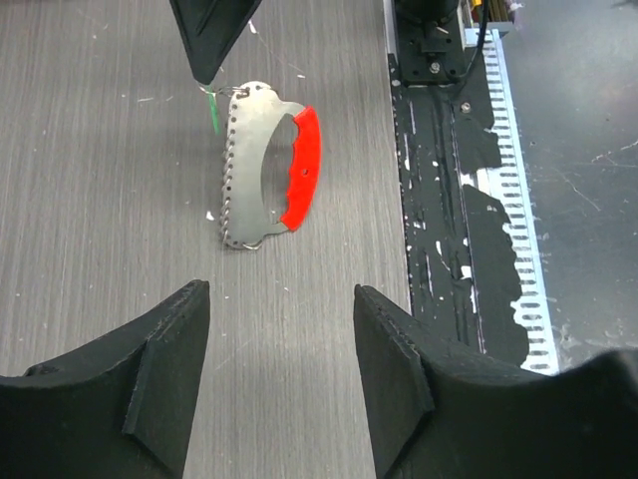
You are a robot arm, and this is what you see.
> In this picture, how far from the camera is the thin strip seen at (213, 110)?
It's roughly 0.449 metres from the lens.
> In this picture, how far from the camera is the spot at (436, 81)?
It's roughly 0.471 metres from the lens.
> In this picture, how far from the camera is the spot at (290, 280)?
It's roughly 0.409 metres from the lens.
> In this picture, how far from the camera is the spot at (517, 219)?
It's roughly 0.438 metres from the lens.
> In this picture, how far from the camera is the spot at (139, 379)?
It's roughly 0.076 metres from the lens.
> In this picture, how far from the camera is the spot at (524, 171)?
It's roughly 0.453 metres from the lens.
